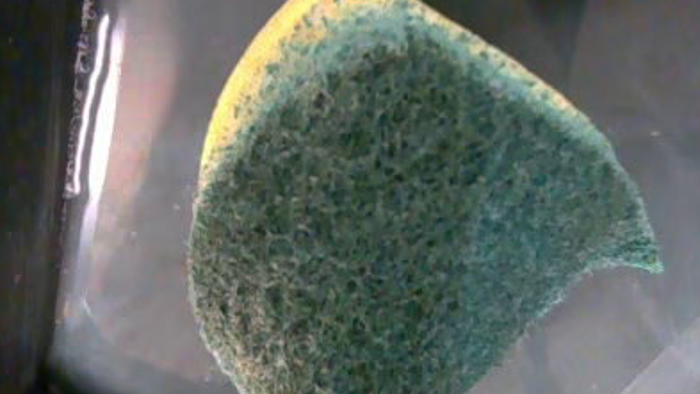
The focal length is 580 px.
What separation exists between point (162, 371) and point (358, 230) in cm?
14.3

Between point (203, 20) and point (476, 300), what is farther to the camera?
point (203, 20)

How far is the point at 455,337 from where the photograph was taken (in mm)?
69

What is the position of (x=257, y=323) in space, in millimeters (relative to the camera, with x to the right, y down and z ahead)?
(-11, 15, 68)

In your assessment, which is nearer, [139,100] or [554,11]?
[554,11]

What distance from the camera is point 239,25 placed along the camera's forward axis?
123 millimetres

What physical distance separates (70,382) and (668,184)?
189 millimetres

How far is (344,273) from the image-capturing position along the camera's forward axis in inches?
2.56

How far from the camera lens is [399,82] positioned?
0.060m

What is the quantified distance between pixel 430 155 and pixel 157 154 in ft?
0.319

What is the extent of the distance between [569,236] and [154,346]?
0.474 feet

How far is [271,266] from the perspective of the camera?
66 millimetres

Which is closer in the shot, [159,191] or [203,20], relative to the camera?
[203,20]

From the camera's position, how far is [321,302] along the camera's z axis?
0.066 m

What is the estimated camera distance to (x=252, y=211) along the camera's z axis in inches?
2.55

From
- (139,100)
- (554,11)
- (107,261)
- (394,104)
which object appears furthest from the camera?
(107,261)

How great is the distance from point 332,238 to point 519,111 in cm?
2.4

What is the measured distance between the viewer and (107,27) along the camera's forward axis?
5.05 inches

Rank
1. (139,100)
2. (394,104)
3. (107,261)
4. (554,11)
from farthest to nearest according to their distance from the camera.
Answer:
(107,261)
(139,100)
(554,11)
(394,104)

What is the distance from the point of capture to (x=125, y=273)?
16.2 cm

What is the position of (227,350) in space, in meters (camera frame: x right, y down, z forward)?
(-0.015, 0.019, 0.071)

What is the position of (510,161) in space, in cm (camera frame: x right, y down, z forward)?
(1.7, -0.4, 6.4)
